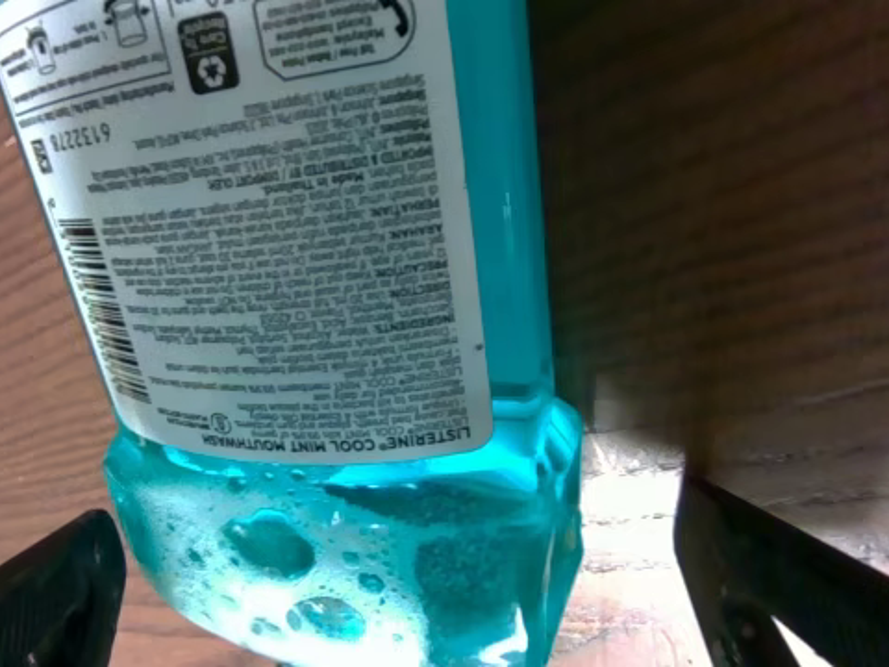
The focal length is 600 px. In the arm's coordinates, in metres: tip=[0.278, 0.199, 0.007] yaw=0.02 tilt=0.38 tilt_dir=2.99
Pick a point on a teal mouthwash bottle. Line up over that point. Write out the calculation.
Teal mouthwash bottle: at (280, 145)
Going straight down, the gripper lands at: (382, 551)
Offset right in the image ≈ -0.005 m
Offset up in the image ≈ 0.062 m
Image right, in the arm's axes = (cos(yaw), sin(yaw)) = (cos(0.02), sin(0.02)) = (1.000, 0.020)
Image up, in the arm's axes = (-sin(yaw), cos(yaw)) = (-0.020, 1.000)
Move = offset right · image right + offset up · image up = -0.005 · (1.000, 0.020) + 0.062 · (-0.020, 1.000) = (-0.006, 0.062) m
Target = tip + move = (0.278, 0.199) + (-0.006, 0.062) = (0.272, 0.261) m
Distance to move = √((-0.006)² + 0.062²) = 0.062 m
Lined up before moving (within 0.02 m)? 0.062 ≥ 0.02, so no
